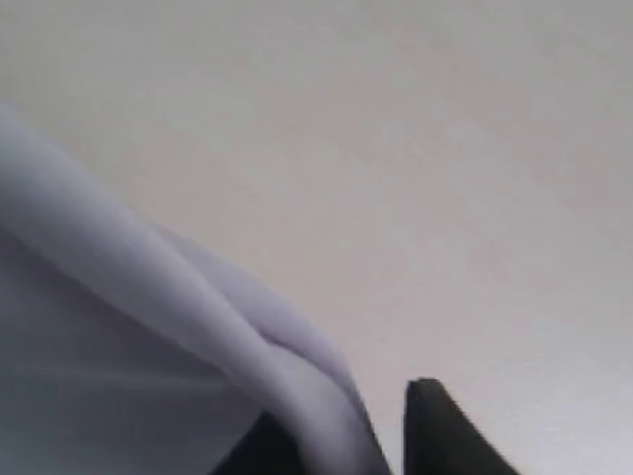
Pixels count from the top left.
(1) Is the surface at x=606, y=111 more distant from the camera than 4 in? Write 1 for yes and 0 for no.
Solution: 1
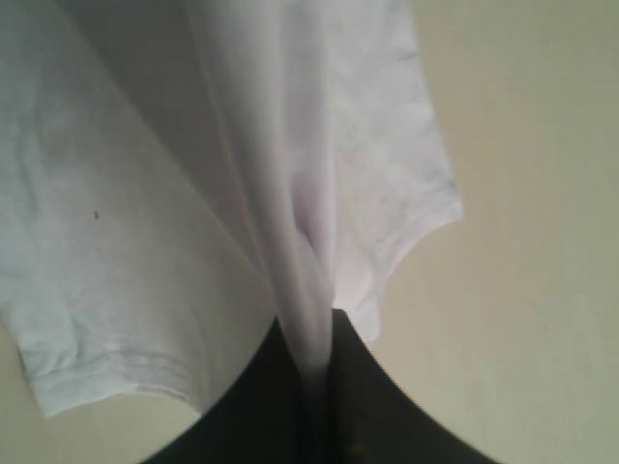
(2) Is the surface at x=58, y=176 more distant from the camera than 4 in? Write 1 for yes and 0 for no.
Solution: 1
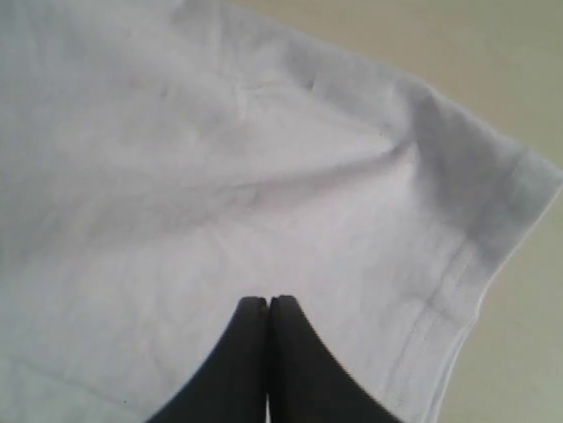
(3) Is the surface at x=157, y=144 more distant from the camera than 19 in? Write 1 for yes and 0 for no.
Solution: 0
